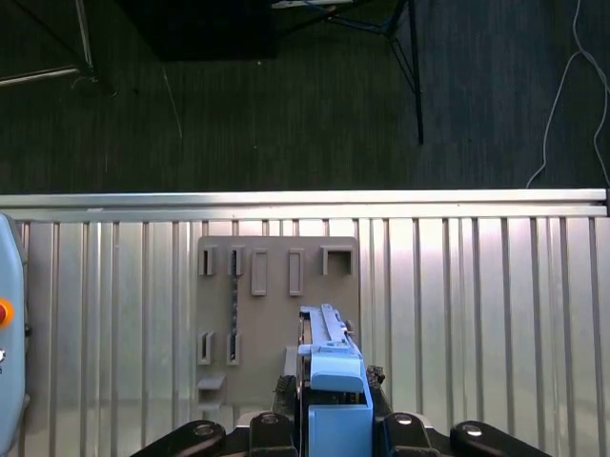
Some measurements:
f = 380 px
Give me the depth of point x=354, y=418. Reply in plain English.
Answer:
About 0.120 m.
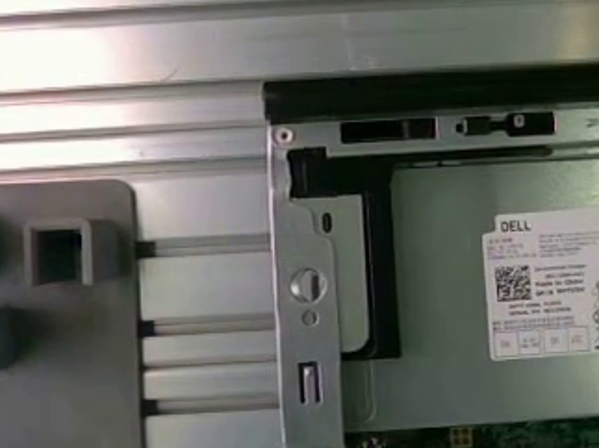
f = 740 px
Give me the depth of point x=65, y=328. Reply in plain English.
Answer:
About 0.365 m.
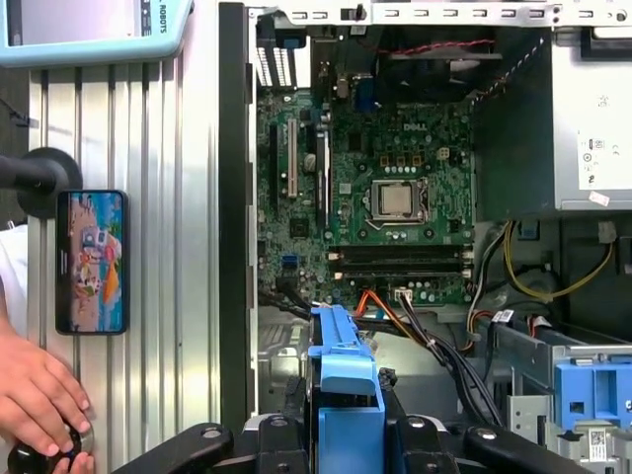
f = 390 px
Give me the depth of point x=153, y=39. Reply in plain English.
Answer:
About 0.417 m.
